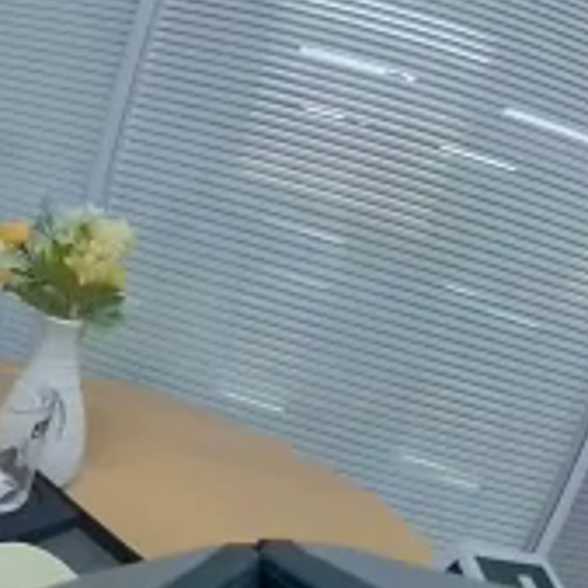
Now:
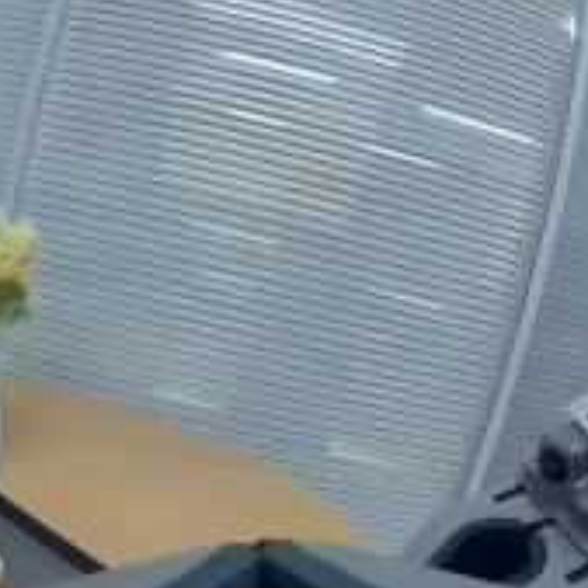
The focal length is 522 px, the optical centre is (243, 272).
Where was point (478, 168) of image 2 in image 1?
[572, 175]
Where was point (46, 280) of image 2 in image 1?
[132, 277]
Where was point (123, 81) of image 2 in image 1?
[214, 78]
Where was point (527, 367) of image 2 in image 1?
out of view
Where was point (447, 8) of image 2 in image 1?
[545, 10]
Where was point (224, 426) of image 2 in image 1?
[303, 436]
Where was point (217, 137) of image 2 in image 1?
[307, 134]
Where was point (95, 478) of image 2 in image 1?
[178, 489]
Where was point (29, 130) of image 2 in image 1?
[116, 125]
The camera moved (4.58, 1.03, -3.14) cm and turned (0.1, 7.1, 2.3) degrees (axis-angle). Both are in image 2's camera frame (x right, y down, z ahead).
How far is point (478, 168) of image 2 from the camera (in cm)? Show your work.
In image 1: (572, 175)
Lens distortion: too large to triangulate
Depth ≈ 101.4 cm
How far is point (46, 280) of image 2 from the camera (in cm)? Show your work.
In image 1: (132, 277)
Lens distortion: too large to triangulate
Depth ≈ 102.7 cm
